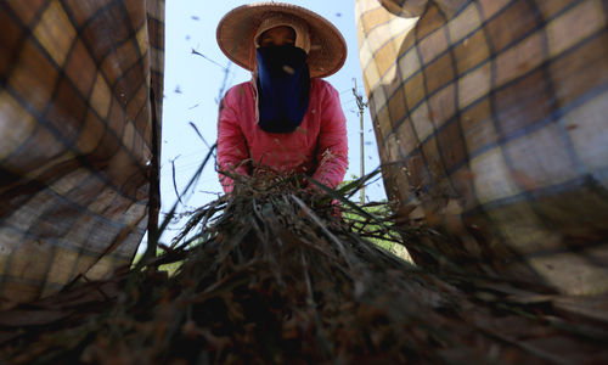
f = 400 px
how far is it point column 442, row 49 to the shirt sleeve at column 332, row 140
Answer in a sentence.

distance from point column 442, row 49 to the shirt sleeve at column 332, row 140 is roughly 29.5 in

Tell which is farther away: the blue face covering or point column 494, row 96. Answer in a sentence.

As for the blue face covering and point column 494, row 96, the farther away is the blue face covering.

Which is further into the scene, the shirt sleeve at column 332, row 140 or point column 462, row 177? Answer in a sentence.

In this photo, of the shirt sleeve at column 332, row 140 and point column 462, row 177, the more distant one is the shirt sleeve at column 332, row 140.

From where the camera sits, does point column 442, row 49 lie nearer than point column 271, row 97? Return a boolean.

True

